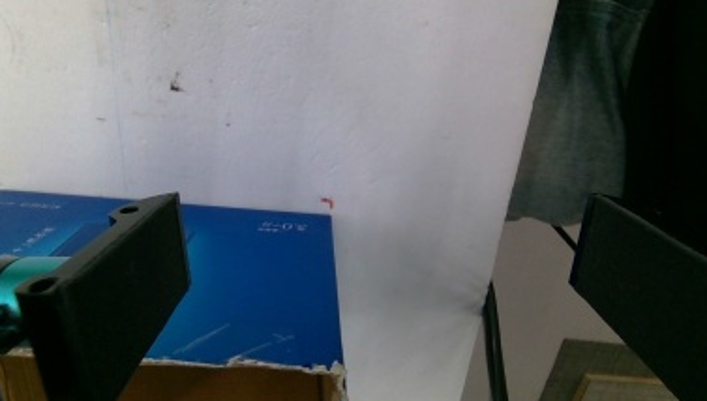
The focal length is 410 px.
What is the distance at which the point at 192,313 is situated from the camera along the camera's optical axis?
189mm

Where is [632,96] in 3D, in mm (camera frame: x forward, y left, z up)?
(358, -244, 91)

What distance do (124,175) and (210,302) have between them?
15.1 cm

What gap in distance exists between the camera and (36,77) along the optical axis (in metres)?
0.26

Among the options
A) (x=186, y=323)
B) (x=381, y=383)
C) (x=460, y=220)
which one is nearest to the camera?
(x=186, y=323)

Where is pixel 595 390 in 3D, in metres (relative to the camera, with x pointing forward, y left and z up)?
(1.259, -0.741, -0.584)

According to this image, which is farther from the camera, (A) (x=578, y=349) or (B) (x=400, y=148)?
(A) (x=578, y=349)

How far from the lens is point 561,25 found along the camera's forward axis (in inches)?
15.19

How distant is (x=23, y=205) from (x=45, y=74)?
89 millimetres

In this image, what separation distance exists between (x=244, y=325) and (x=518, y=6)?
0.869 ft

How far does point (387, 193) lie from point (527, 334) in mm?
1028

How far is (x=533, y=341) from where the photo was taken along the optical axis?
1.16m

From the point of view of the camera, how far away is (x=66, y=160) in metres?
0.28

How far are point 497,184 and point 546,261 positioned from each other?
2.796 feet

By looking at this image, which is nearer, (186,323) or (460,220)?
(186,323)

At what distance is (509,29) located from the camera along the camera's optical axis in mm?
281

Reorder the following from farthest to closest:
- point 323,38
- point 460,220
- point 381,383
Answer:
point 381,383, point 460,220, point 323,38

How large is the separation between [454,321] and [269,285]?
20.9 centimetres

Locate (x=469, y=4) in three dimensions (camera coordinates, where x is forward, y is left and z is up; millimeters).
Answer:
(273, -78, 132)

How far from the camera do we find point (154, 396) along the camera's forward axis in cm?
24.5

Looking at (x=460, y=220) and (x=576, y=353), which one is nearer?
(x=460, y=220)

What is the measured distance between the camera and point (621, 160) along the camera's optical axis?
0.38m

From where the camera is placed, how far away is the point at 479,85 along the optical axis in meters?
0.29
